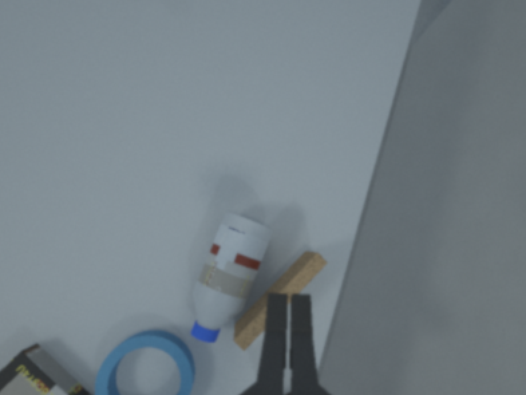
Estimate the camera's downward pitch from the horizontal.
81°
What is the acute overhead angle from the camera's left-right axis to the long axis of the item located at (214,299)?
68°
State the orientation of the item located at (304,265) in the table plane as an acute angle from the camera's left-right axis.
44°
